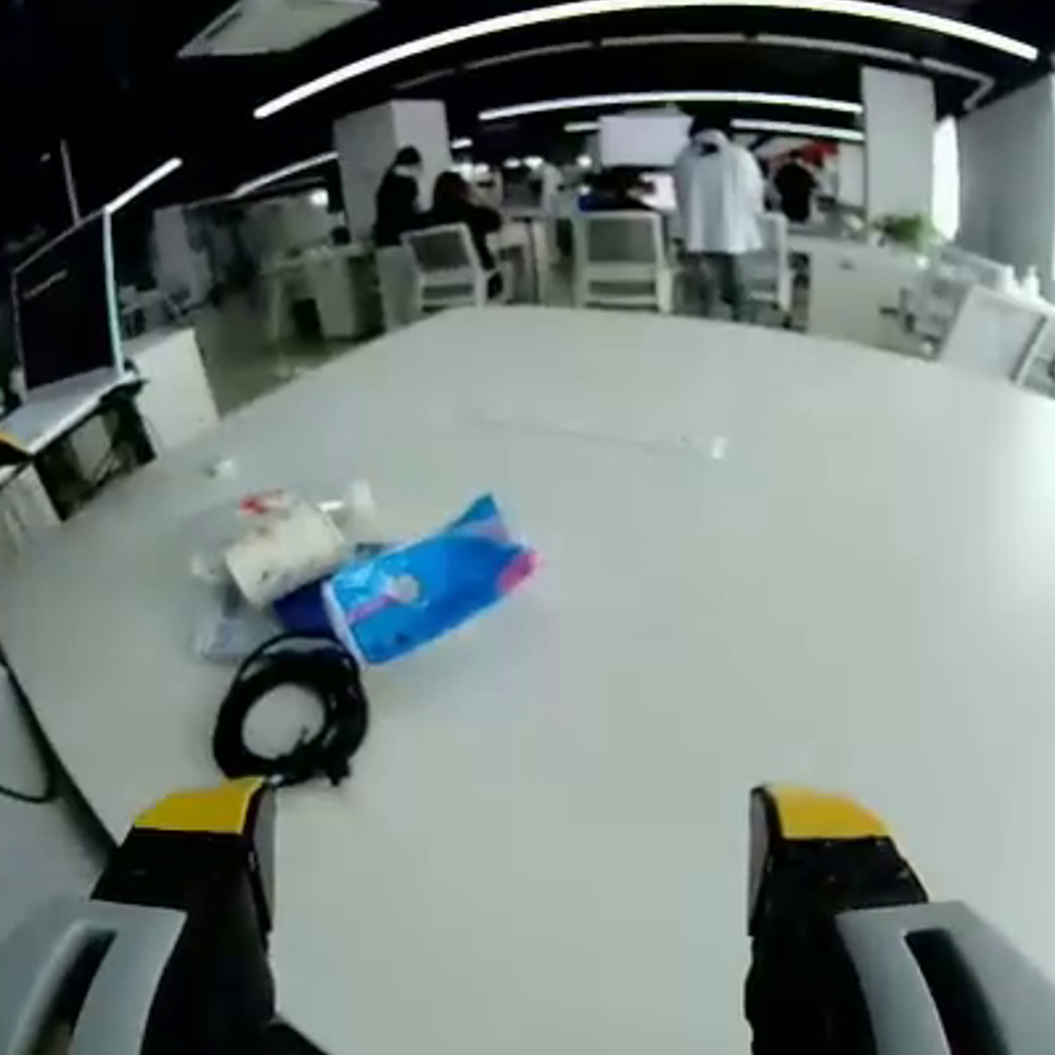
Camera's view: is rightward or leftward the way to push the blue packet at <411, 593> so it ends up touching the dark monitor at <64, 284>?
A. rightward B. leftward
-> B. leftward
Held up as a printed transparency and seen from its printed side, which side of the dark monitor would the blue packet at <411, 593> be on, left or right?
A. right B. left
-> A. right
If the camera may only move in a straight line, which of the blue packet at <411, 593> or the dark monitor is the longer trip to bump?
A. the blue packet B. the dark monitor
-> B. the dark monitor
Adding atmospheric haze in post, where far objects fade toward gray, which of the dark monitor or the blue packet at <411, 593> would fade more toward gray?
A. the dark monitor B. the blue packet
-> A. the dark monitor
